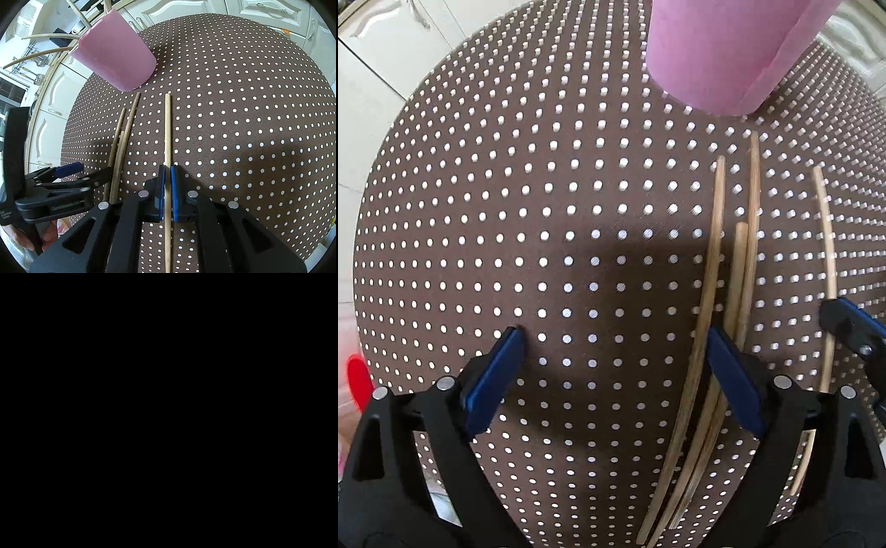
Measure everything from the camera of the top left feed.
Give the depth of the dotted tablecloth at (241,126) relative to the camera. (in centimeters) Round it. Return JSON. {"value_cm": 10}
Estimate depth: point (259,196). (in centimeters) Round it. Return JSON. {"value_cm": 8}
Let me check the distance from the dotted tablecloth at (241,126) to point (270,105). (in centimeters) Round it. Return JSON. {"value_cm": 4}
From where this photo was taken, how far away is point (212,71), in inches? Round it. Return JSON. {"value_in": 5}
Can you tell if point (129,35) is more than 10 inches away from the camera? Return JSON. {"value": false}
